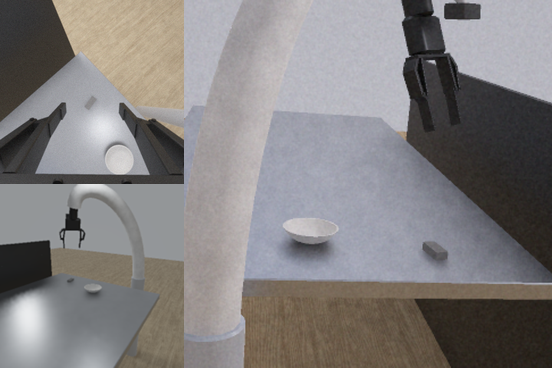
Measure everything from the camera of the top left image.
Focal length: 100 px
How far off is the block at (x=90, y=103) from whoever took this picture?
0.375 meters.
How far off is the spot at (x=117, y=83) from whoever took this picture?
1.003 meters.
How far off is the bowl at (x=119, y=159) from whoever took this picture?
0.362 meters.
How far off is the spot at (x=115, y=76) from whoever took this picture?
1.011 meters.
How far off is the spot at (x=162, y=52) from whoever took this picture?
1.022 meters.
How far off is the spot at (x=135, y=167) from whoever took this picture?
0.361 meters.
